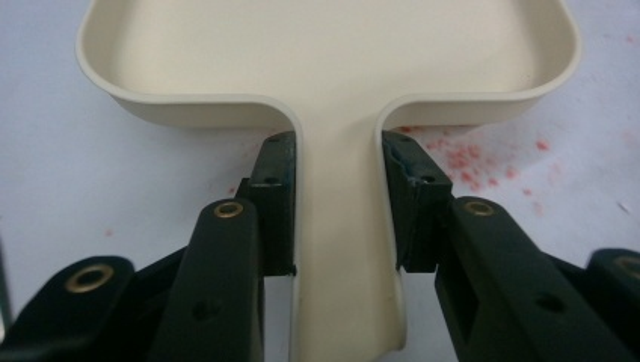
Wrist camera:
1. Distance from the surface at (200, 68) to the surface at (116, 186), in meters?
0.064
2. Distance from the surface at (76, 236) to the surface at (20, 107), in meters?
0.075
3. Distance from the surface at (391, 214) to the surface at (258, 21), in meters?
0.106
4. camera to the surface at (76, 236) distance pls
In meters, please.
0.138
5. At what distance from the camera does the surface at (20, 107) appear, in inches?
6.2
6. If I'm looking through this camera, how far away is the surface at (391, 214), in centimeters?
8.2
